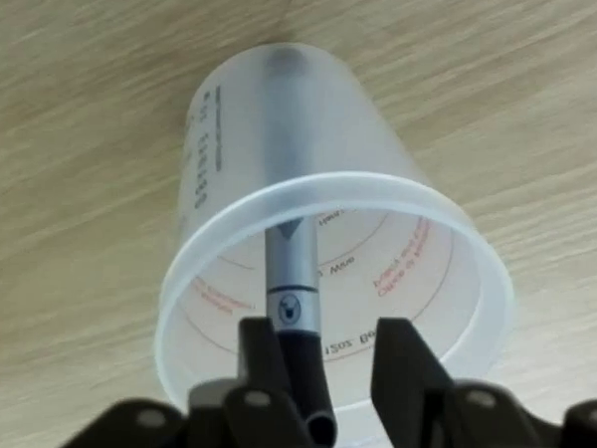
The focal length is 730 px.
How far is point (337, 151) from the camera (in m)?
0.17
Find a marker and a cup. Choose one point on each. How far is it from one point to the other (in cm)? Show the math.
Marker: at (291, 275), depth ≈ 19.9 cm
Cup: at (235, 140), depth ≈ 19.6 cm
Gap across the image ≈ 3.9 cm
Depth gap = 19.9 - 19.6 = 0.3 cm
Distance = √(gap across the image² + depth gap²) = √(3.9² + 0.3²) = 3.9 cm
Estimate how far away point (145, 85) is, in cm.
25.2
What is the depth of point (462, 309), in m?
0.21
